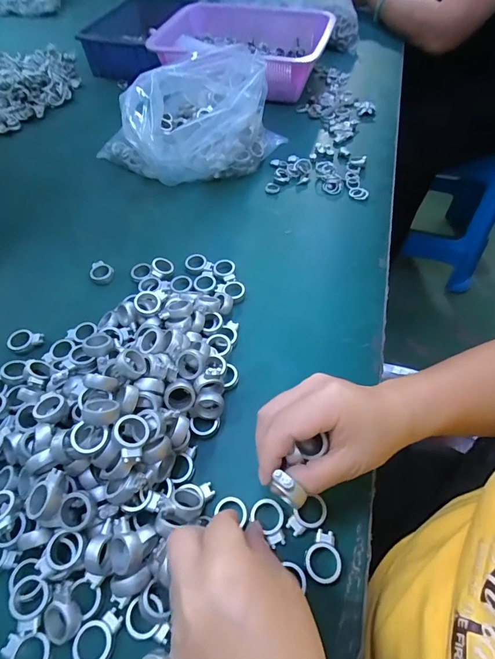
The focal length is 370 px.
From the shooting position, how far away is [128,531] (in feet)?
0.85

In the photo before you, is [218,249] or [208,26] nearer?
[218,249]

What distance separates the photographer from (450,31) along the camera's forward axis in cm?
76.8

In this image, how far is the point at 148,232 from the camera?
0.48m

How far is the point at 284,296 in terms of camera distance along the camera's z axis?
17.31 inches

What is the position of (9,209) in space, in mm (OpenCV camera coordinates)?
(-345, -175, 538)

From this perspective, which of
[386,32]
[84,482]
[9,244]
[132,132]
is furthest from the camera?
[386,32]

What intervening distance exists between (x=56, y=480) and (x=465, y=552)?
0.27 metres

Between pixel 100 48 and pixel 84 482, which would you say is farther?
pixel 100 48

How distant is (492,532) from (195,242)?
0.41 m

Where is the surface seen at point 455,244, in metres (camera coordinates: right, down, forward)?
(0.675, -0.277, 1.201)

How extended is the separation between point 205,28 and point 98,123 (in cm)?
29.3

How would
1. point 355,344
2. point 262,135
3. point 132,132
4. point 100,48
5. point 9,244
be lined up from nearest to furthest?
1. point 355,344
2. point 132,132
3. point 9,244
4. point 262,135
5. point 100,48

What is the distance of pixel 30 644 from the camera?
9.91 inches

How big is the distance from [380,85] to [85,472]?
2.564ft

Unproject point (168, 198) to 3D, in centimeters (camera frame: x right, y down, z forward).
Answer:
(-11.1, -18.6, 52.5)

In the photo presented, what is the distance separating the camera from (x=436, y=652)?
0.22 meters

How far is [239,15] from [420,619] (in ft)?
2.98

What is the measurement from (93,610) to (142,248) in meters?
0.36

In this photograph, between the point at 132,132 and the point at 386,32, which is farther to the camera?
the point at 386,32

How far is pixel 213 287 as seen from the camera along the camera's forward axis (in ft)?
1.40

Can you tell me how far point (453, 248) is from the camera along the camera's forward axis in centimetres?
120.9

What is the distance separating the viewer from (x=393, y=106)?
0.64 meters
